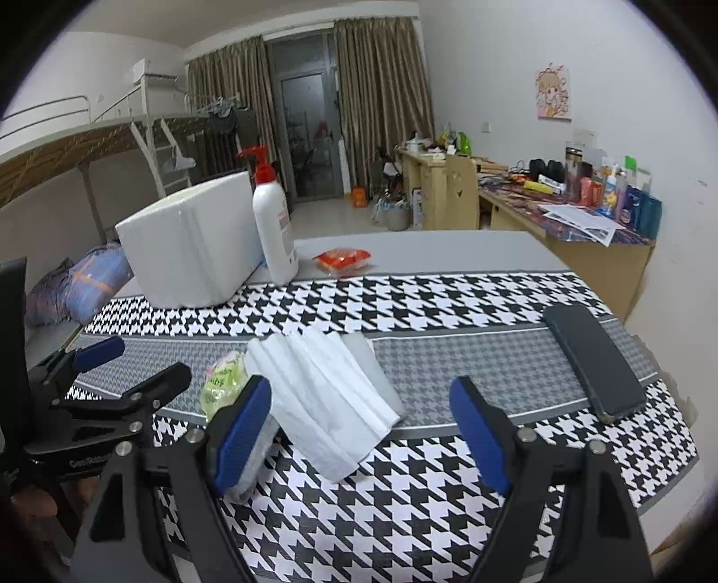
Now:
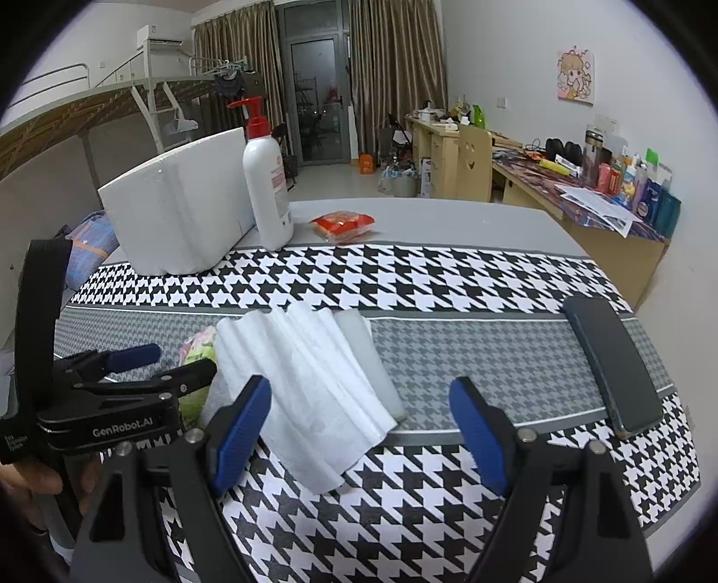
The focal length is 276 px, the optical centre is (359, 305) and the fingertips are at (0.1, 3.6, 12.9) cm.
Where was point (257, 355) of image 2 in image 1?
[283, 370]
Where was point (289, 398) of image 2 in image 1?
[311, 404]
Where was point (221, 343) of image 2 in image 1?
[252, 360]
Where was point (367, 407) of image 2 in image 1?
[375, 407]
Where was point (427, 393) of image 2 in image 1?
[424, 396]
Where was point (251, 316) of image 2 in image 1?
[274, 337]
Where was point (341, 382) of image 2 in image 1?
[351, 388]
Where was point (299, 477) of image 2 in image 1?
[321, 469]
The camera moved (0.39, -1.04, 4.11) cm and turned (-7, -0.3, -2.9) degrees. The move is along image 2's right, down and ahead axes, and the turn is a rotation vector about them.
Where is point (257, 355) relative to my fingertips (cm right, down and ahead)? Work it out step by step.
Same point in image 1: (283, 370)
Lens distortion: small
Corrected for the turn = (283, 370) rotated by (7, 0.3, 2.9) degrees = (284, 331)
Disparity in x = 284 - 257 = 27 px
Pixels from centre = 284 - 359 = -75 px
Depth = (focal length · move right - pixels from centre · move ahead) / disparity = (276 · 0.39 - (-75) · 4.11) / 27 = (107.64 - (-308.25)) / 27 = 415.89 / 27 = 15.4 cm
Right of the camera ≈ -6.0 cm
Down from the camera ≈ 3.0 cm
From the fingertips = (right, down, depth) - fingertips = (-6.0, 3.0, 15.4) - (0.1, 3.6, 12.9) = (-6.1, -0.6, 2.5) cm
Would the fingertips close on that exact spot? no
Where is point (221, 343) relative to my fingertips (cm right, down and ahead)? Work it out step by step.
Same point in image 1: (252, 360)
Lens distortion: too large to triangulate
Depth by eye ≈ 14.8 cm
Right of the camera ≈ -8.2 cm
Down from the camera ≈ 2.2 cm
From the fingertips = (right, down, depth) - fingertips = (-8.2, 2.2, 14.8) - (0.1, 3.6, 12.9) = (-8.3, -1.4, 1.9) cm
Would the fingertips close on that exact spot? no
